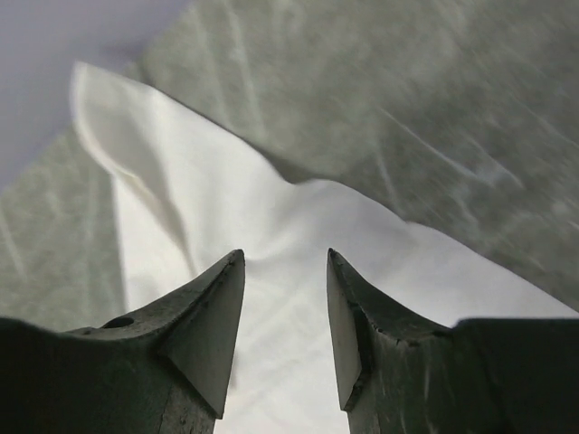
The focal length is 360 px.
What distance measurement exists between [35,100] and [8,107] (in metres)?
0.01

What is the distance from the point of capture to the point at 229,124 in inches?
7.08

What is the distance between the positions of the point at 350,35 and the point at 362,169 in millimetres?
59

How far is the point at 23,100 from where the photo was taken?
0.18 meters

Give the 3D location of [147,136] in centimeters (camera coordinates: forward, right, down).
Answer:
(19.5, -8.2, -4.4)

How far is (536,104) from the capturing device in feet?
0.46

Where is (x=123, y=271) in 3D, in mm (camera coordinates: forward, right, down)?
(222, -109, 36)

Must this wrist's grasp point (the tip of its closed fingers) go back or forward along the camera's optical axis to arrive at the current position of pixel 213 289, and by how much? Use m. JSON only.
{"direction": "back", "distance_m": 0.050}

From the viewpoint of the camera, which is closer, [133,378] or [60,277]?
[133,378]

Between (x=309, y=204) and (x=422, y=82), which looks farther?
(x=309, y=204)

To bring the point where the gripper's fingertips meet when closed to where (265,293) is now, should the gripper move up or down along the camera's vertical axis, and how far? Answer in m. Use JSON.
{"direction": "down", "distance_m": 0.024}

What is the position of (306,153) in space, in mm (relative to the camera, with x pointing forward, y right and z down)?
(172, 5, -30)

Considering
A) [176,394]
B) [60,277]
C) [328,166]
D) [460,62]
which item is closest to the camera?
[176,394]

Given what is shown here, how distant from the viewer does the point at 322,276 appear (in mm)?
183

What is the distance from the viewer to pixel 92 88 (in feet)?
0.64

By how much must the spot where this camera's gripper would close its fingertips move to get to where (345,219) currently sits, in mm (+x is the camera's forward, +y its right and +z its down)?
(24, 29, -16)

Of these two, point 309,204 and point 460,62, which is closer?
point 460,62

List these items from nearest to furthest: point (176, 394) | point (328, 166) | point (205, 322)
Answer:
point (176, 394)
point (205, 322)
point (328, 166)

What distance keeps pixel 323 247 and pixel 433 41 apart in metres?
0.10

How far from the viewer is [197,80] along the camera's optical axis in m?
0.18

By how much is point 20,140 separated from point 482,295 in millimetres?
264

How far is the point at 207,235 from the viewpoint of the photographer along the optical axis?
19.7 cm

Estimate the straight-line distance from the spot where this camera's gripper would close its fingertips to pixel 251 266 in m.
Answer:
0.05

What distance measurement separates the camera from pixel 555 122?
140mm

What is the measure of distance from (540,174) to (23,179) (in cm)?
29.3

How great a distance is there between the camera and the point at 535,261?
0.501 feet

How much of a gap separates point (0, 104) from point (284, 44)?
0.469ft
